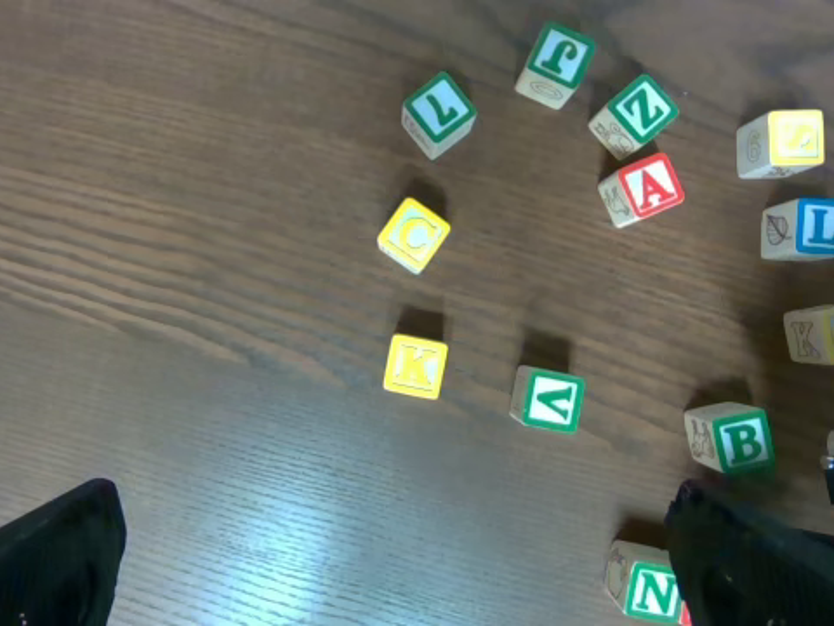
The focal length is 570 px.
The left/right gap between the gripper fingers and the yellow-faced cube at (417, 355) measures 1.5 centimetres right.
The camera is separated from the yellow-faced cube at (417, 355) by 30.2 centimetres.
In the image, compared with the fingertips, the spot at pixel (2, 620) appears lower.
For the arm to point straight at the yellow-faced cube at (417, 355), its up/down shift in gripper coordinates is 8.1 centimetres down.
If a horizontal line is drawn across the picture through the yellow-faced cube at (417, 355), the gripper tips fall below it.
